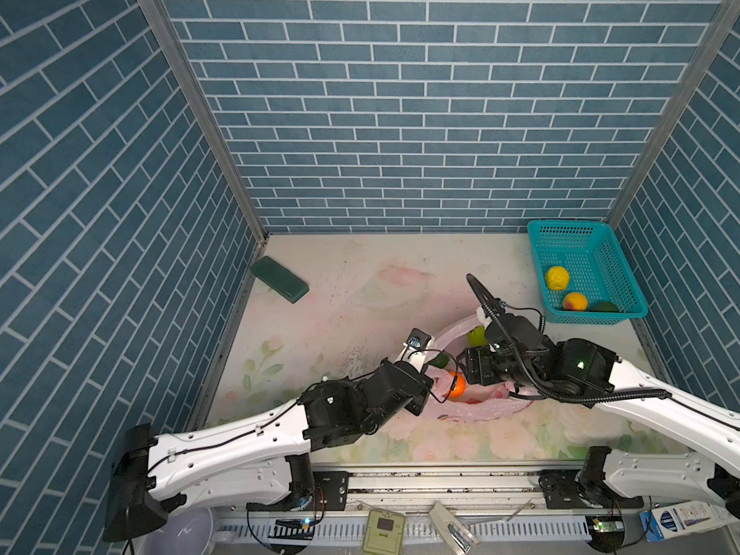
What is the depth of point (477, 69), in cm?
86.4
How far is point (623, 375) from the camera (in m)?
0.475
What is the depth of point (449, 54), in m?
0.842
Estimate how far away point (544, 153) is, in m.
1.042
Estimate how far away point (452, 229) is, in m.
1.275
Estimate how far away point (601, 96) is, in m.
0.918
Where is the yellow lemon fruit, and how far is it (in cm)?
(557, 277), 105.4 cm
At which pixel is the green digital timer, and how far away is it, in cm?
(385, 532), 69.1 cm
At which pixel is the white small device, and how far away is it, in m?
(456, 534), 0.688 m
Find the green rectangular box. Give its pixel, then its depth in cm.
(290, 286), 110.1 cm
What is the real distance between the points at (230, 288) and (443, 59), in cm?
87.2
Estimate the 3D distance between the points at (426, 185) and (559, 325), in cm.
56.9
